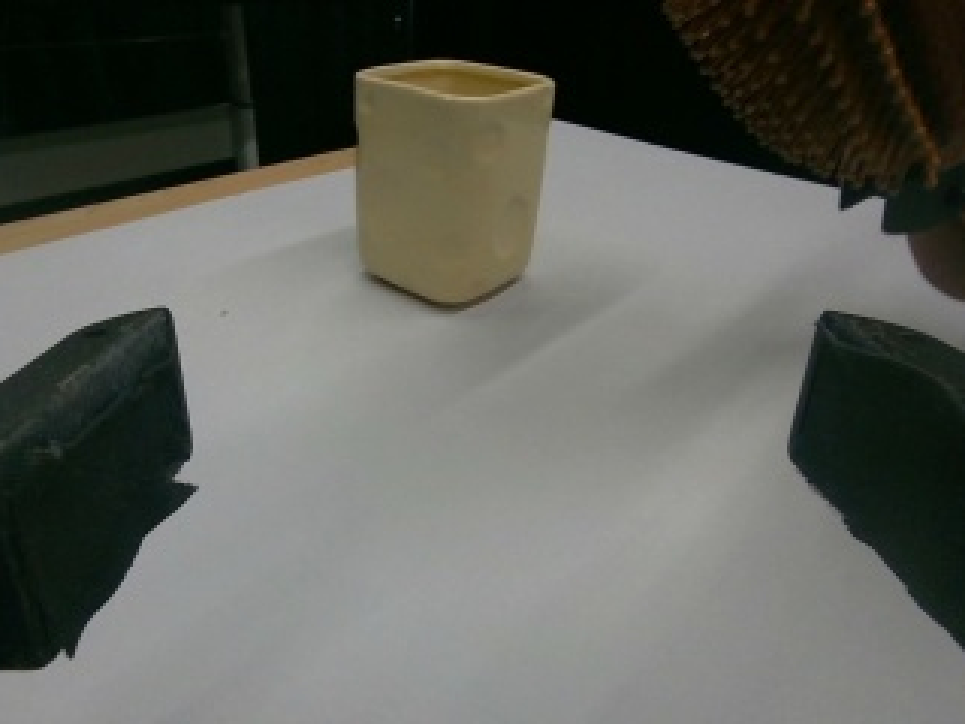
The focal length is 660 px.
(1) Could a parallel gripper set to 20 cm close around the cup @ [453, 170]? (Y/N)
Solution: Y
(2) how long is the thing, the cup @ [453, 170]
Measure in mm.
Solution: About 140 mm, I think.
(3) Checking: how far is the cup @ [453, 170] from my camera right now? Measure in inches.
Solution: 12.1 in, roughly.
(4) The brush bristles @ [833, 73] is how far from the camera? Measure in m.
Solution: 0.187 m from the camera.
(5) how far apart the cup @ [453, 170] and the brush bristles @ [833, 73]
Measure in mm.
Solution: I'd say 161 mm.
